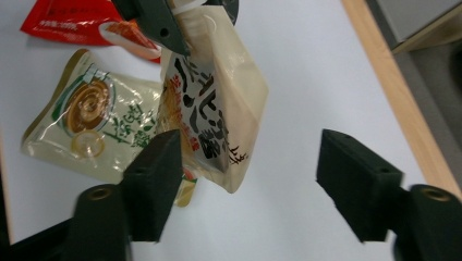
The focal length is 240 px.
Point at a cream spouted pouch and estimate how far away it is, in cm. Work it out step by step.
Location: (88, 134)
Edges: (73, 170), (117, 74)
Span in pixels = √((117 - 73)² + (170 - 74)²) = 106 px
True span ≈ 10.8 cm
Distance = focal length × true span / span in pixels = 240 × 10.8 / 106 = 24.5 cm
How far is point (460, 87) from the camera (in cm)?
140.6
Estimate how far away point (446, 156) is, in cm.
122.3
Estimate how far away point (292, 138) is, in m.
0.311
